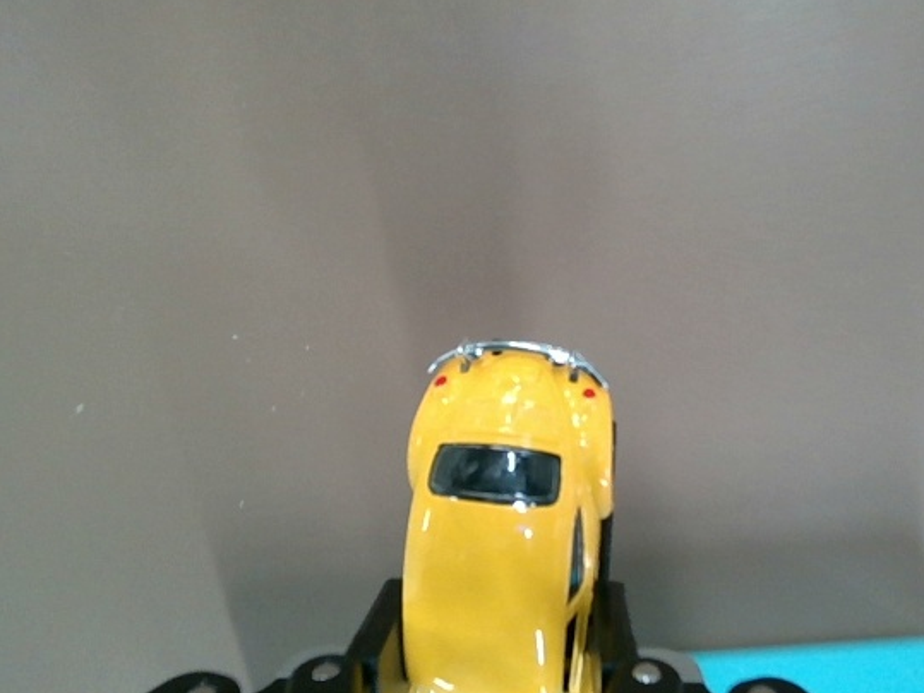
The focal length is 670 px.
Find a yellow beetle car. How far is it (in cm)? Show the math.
Location: (510, 451)
Endpoints: (405, 558), (599, 566)
Apparent size = √((599 - 405)² + (566 - 558)²) = 194 px
Physical size ≈ 4.1 cm
Depth = focal length × physical size / apparent size = 670 × 4.1 / 194 = 14.2 cm
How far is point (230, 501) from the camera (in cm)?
32.0
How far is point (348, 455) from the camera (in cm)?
30.6
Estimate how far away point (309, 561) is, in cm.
32.0
